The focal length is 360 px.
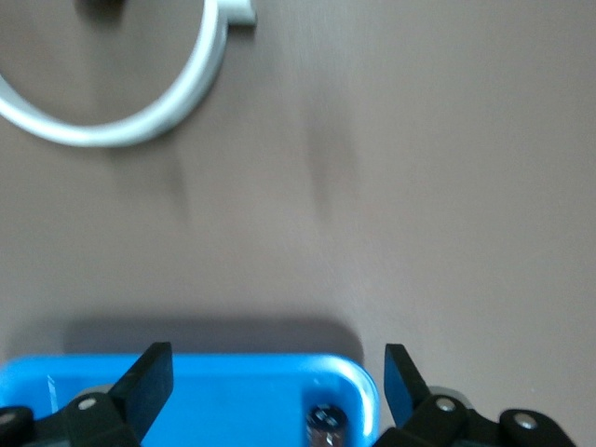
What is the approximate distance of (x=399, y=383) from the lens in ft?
0.414

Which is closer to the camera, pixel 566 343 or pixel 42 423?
pixel 42 423

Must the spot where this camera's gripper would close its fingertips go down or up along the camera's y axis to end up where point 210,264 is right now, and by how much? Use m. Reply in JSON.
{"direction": "up", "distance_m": 0.036}

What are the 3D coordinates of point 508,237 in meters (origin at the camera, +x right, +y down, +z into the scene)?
(0.147, 0.007, 0.253)

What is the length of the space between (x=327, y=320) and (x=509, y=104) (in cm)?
19.3

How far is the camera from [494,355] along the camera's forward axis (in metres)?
0.270

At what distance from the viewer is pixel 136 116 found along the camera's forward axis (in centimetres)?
23.5

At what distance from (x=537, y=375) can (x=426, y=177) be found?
0.178 m

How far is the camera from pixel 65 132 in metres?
0.214

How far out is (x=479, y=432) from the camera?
10.0cm

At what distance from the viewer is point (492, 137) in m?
0.241

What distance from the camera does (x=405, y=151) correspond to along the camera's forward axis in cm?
24.2

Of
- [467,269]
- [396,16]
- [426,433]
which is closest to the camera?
[426,433]

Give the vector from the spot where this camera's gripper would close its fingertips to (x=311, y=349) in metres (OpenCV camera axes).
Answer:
(0.018, 0.028, 0.103)

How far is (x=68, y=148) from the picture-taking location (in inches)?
9.40

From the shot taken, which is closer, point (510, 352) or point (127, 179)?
point (127, 179)

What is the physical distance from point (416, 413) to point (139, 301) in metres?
0.217

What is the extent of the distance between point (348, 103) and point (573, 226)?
0.181 metres

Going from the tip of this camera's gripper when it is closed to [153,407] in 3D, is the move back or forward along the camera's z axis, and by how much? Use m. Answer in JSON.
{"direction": "back", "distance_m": 0.032}

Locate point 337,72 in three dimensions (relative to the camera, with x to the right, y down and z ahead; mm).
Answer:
(24, -100, 232)

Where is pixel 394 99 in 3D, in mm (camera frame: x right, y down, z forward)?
(61, -84, 236)

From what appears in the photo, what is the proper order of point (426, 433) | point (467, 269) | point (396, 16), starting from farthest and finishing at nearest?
point (467, 269) > point (396, 16) > point (426, 433)

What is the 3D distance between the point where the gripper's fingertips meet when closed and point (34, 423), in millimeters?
90

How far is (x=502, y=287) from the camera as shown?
0.852ft

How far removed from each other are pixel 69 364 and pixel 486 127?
0.316 m

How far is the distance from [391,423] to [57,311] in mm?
265
